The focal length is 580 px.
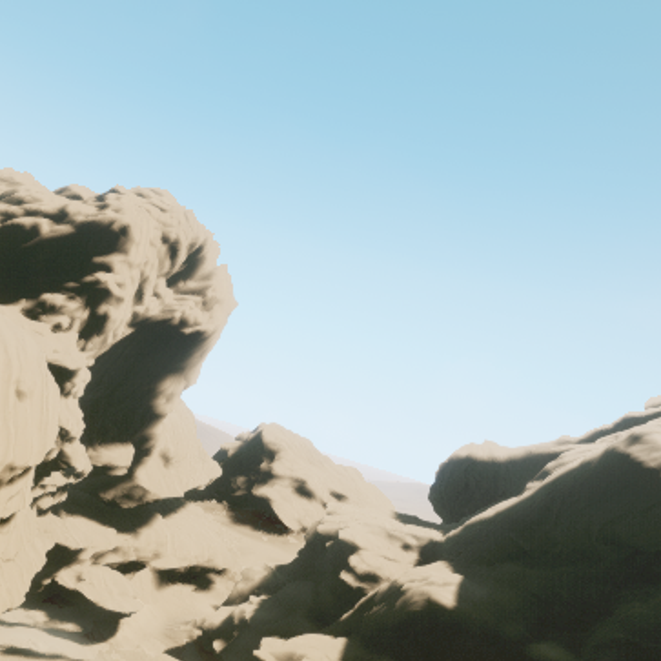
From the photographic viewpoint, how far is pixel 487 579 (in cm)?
4929

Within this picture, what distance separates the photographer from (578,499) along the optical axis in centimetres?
5236

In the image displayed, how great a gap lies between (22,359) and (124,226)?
20.8 meters

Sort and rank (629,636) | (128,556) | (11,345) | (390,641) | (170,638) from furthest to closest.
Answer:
1. (128,556)
2. (170,638)
3. (390,641)
4. (629,636)
5. (11,345)

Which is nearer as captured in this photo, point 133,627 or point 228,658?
point 228,658

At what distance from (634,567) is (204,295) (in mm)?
47784

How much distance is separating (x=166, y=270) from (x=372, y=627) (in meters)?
40.9

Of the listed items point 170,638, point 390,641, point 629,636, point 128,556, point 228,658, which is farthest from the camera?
point 128,556

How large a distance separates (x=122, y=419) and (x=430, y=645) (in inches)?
1706

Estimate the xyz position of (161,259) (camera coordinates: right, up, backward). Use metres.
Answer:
(-17.98, 7.13, -60.75)

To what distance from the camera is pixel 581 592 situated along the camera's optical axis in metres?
46.5

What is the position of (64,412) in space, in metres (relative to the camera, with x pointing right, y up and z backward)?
(-22.74, -6.96, -46.43)

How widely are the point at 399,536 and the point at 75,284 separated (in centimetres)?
4154

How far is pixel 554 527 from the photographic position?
53073 mm

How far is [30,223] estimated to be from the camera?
5115 cm

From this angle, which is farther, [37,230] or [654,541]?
[37,230]

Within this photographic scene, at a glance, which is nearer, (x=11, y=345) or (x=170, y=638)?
(x=11, y=345)

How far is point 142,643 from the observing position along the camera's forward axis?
185 feet

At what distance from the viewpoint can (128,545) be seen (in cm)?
6785

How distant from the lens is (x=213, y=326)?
65.9 meters

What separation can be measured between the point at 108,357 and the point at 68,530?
19.7m

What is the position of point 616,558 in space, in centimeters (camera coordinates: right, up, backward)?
(2213, -1825, -4741)

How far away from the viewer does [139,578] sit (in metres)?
67.2
